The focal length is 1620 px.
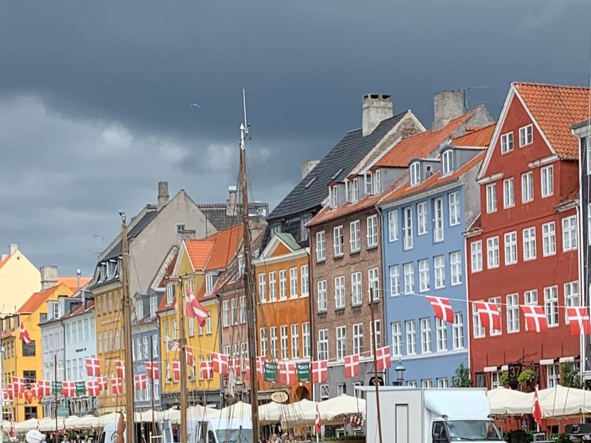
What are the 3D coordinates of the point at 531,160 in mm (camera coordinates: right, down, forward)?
(10855, -2825, 73937)

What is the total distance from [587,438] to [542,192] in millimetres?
40907

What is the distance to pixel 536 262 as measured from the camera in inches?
2879

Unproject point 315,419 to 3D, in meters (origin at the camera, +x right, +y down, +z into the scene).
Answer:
(0.85, 8.43, 68.58)

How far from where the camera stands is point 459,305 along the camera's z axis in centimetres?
7938

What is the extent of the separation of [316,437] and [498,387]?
473 inches

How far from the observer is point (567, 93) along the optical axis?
76.1 metres

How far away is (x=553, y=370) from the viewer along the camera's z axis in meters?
70.2

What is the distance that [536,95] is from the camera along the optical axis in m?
75.4

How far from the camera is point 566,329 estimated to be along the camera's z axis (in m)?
68.7

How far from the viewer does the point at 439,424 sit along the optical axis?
57.3 metres

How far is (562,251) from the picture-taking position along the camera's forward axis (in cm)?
7083

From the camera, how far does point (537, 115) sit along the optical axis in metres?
74.0

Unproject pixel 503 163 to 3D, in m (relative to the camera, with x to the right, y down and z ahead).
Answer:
(9.96, -2.78, 76.99)

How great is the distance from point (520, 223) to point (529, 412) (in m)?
18.1
